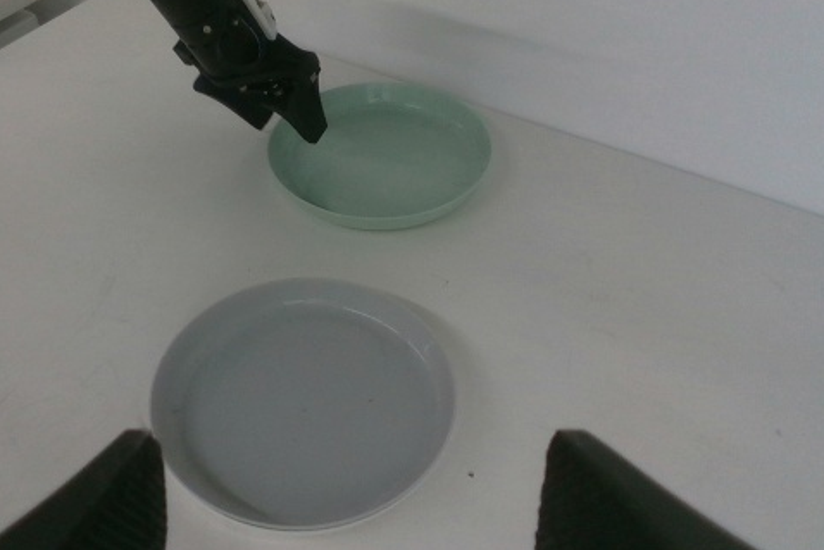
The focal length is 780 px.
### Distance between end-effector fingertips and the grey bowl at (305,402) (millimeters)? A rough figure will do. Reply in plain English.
373mm in a straight line.

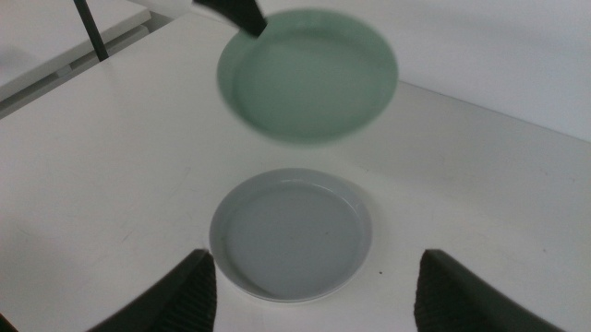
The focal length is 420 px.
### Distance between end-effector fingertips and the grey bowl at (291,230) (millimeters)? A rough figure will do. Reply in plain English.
375mm in a straight line.

